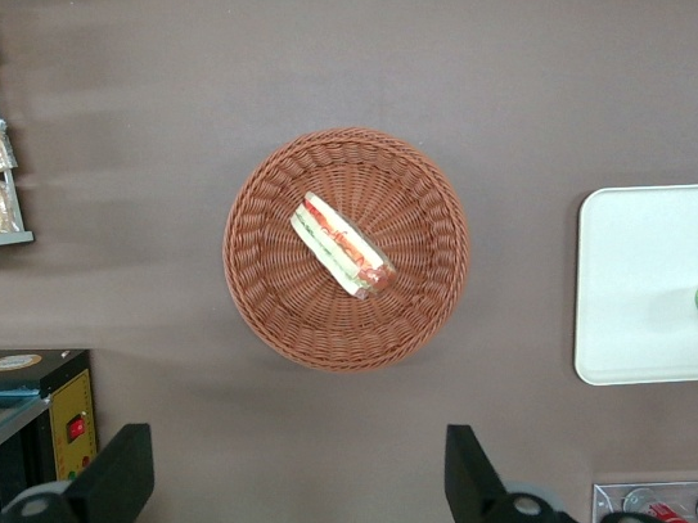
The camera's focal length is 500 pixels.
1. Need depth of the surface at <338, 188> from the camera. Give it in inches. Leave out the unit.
23.9
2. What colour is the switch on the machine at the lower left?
Red
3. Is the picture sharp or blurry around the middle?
Fairly sharp
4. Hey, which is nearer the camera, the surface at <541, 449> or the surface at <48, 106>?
surface at <48, 106>
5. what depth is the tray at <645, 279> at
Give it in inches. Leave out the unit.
25.8
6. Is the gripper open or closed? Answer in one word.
Open
